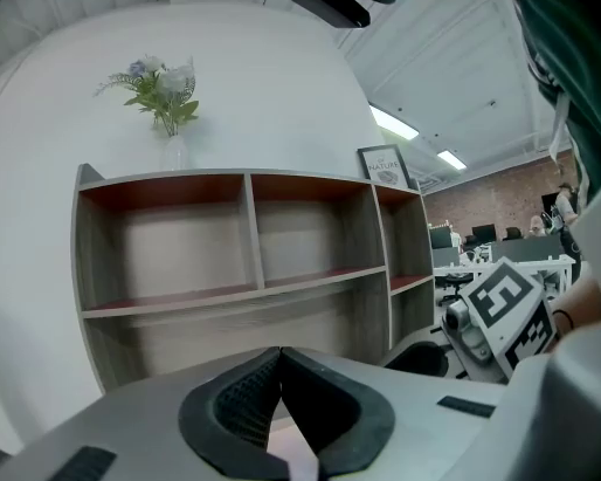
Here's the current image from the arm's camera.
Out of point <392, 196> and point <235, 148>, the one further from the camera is point <392, 196>.
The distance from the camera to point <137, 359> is 9.7 inches.
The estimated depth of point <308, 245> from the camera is 19.2 inches.
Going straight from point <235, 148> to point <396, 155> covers 22.3 inches.
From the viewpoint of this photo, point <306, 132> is 22.2 inches away.
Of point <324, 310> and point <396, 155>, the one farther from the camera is point <396, 155>.
